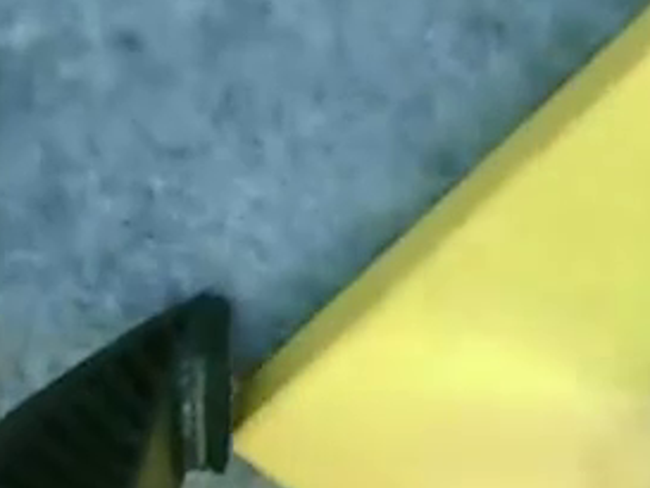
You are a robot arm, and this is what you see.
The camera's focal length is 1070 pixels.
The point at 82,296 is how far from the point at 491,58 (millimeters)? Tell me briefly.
Taking depth into account, the point at 491,58 and the point at 82,296 are 50 mm apart.
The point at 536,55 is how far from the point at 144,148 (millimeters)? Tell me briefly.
Taking depth into account, the point at 144,148 and the point at 536,55 are 40 mm apart.
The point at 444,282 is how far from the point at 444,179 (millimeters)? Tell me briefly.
Taking depth into account, the point at 444,179 and the point at 444,282 are 10 mm apart.
